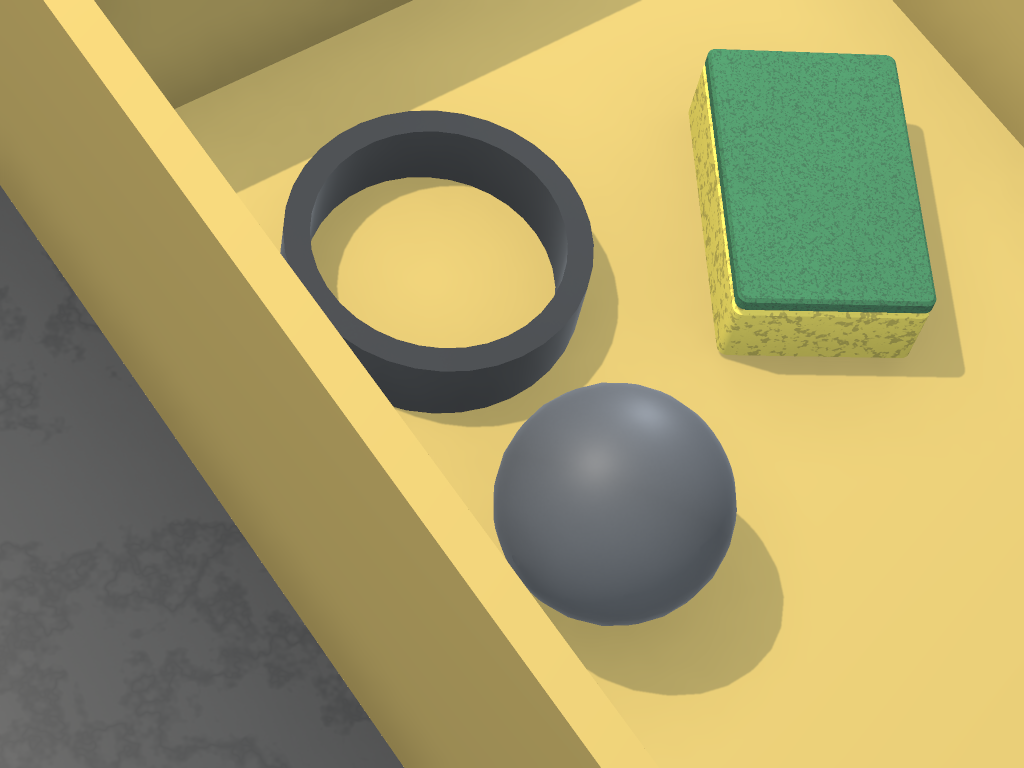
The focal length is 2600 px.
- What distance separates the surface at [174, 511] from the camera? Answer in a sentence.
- The depth at the surface at [174, 511] is 73.5 centimetres.
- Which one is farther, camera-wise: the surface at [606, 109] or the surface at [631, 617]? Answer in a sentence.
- Given the surface at [606, 109] and the surface at [631, 617], the farther one from the lens is the surface at [606, 109].
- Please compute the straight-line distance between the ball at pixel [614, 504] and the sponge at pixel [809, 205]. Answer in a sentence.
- A straight line from the ball at pixel [614, 504] to the sponge at pixel [809, 205] would be 14.1 centimetres long.
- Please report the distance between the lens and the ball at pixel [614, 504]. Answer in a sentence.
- The camera sees the ball at pixel [614, 504] at a depth of 68.1 centimetres.
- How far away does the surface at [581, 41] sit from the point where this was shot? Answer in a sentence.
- In this image, the depth of the surface at [581, 41] is roughly 83.7 centimetres.
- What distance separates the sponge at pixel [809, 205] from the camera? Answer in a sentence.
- As far as I can tell, the sponge at pixel [809, 205] is 77.6 centimetres from the camera.
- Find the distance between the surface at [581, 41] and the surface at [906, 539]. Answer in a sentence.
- The surface at [581, 41] and the surface at [906, 539] sit about 19.7 centimetres from each other.
